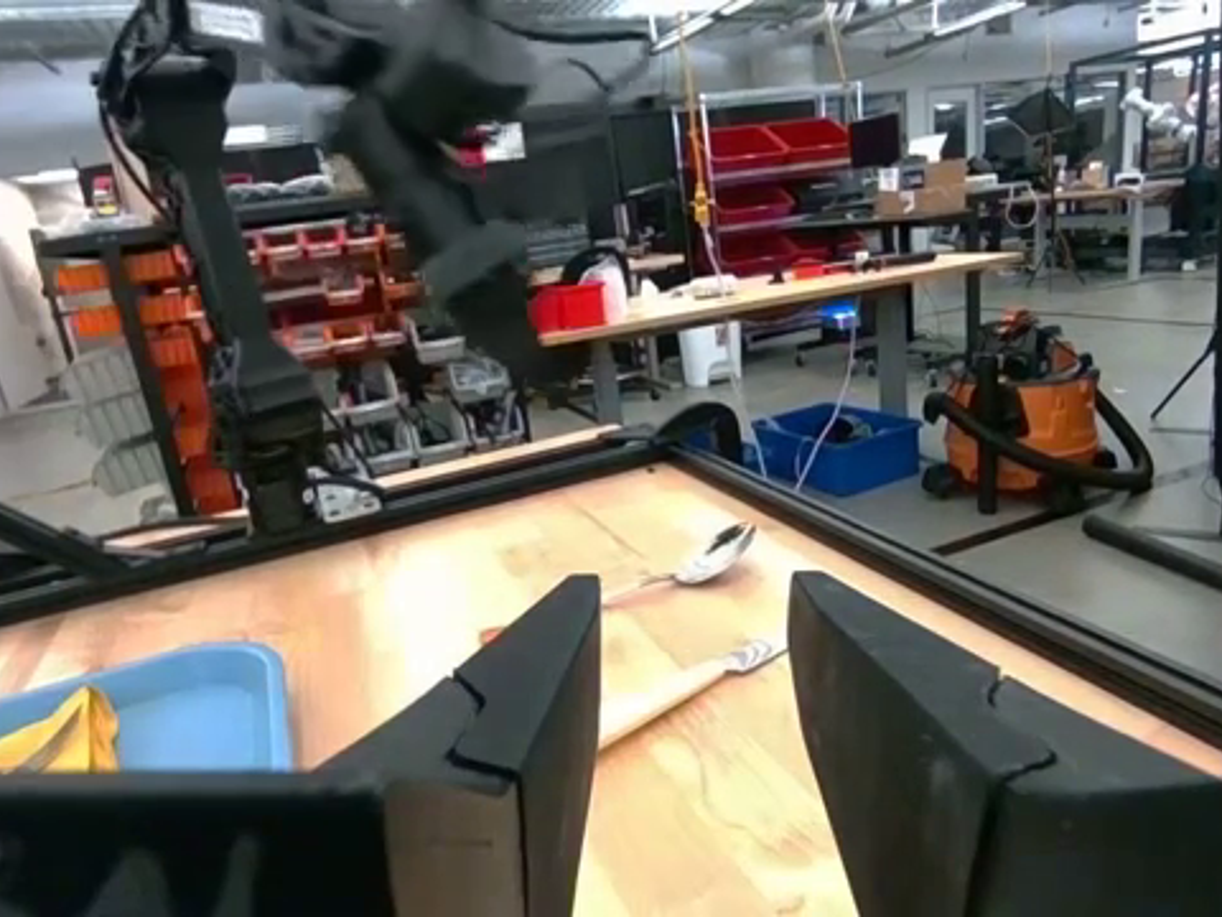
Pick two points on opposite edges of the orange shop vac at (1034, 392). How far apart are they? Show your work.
Physical span ~ 54.6 cm
Endpoints: (1032, 314), (1038, 494)
Span in the image = sqrt((1038 - 1032)**2 + (494 - 314)**2) = 180 px
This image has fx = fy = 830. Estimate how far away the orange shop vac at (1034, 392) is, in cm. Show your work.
Distance from the camera = focal length * physical span / span in the image = 830 * 54.6 / 180 = 251.8 cm
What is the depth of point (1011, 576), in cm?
213.1
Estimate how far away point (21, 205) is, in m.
4.745
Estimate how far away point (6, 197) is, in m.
4.704
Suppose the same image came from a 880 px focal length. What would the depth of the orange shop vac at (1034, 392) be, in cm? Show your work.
Distance from the camera = focal length * physical span / span in the image = 880 * 54.6 / 180 = 266.9 cm
